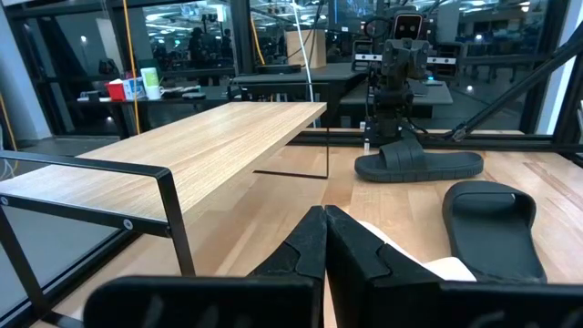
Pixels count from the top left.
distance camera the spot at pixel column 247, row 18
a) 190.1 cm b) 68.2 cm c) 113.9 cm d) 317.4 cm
c)
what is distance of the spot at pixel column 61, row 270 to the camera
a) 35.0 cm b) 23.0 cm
a)
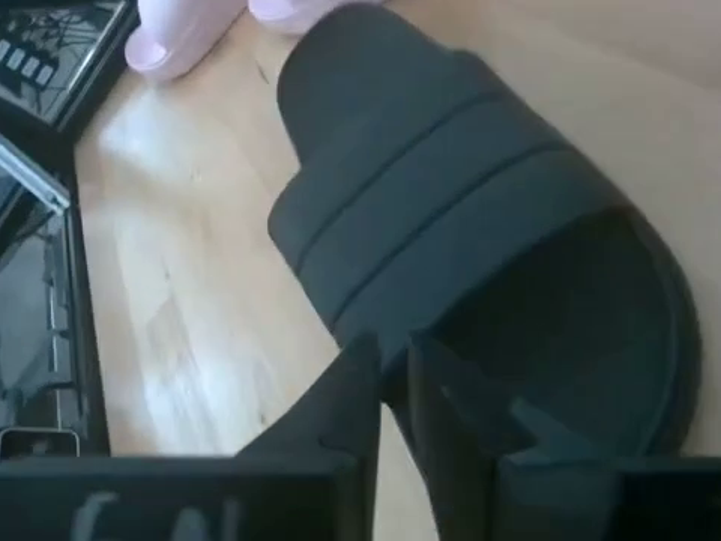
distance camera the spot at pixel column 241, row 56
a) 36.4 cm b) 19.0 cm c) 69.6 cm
a)
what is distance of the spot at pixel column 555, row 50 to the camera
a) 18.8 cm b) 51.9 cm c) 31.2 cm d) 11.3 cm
a)
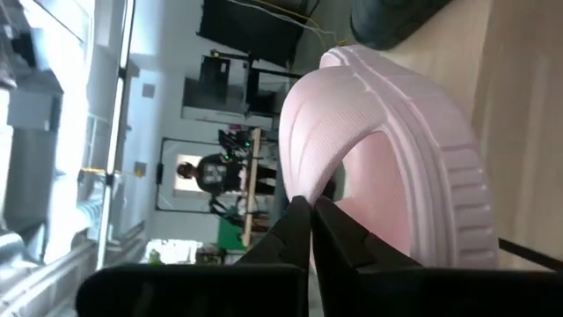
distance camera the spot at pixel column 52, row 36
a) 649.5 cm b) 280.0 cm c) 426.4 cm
b)
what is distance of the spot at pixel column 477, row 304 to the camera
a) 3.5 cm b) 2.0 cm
a)
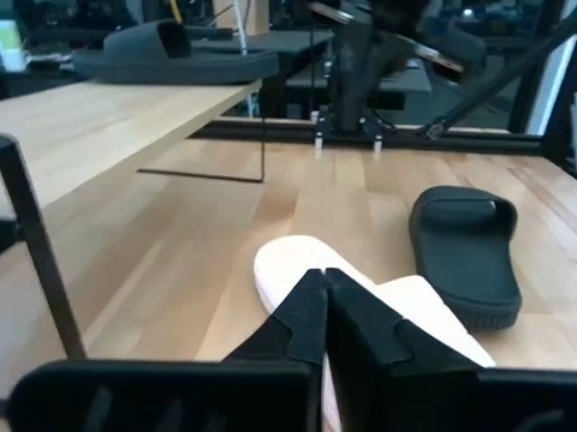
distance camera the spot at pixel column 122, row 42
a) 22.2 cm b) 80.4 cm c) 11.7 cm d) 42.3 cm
d)
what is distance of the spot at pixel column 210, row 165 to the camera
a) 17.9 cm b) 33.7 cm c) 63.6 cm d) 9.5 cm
c)
